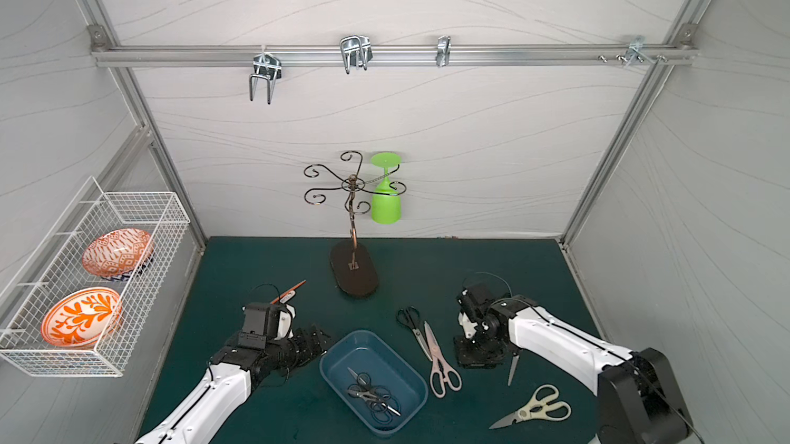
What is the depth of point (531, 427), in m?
0.869
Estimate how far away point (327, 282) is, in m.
1.122
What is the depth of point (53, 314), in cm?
61.4
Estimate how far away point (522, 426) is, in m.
0.868
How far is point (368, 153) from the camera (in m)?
0.983
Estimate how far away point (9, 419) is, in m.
0.595
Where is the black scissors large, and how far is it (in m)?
(408, 314), 1.048 m
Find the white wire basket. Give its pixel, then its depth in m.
(84, 304), 0.649 m
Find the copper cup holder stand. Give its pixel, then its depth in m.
(354, 266), 1.147 m
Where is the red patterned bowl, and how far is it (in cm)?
(115, 255), 73.9 cm
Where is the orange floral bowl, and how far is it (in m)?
(80, 317), 0.645 m
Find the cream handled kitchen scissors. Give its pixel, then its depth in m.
(506, 421), 0.867 m
